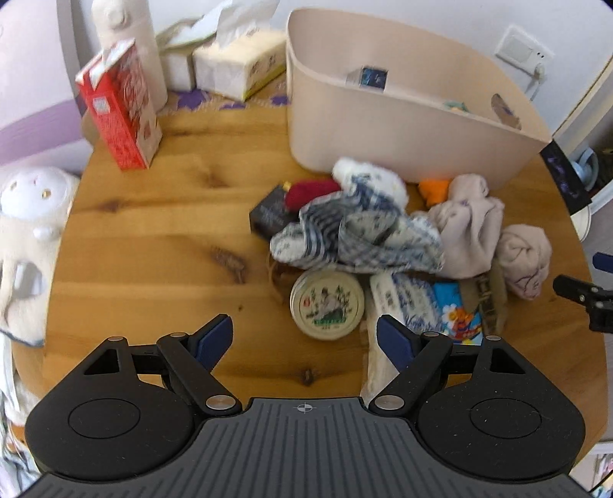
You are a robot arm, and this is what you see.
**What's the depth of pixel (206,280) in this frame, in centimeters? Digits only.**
24.0

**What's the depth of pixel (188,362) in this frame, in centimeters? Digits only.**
8.0

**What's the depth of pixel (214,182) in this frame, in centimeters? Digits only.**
28.8

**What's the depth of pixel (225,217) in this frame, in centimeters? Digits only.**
27.2

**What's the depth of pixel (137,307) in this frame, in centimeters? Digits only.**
20.9

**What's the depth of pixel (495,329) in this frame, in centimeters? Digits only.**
22.1

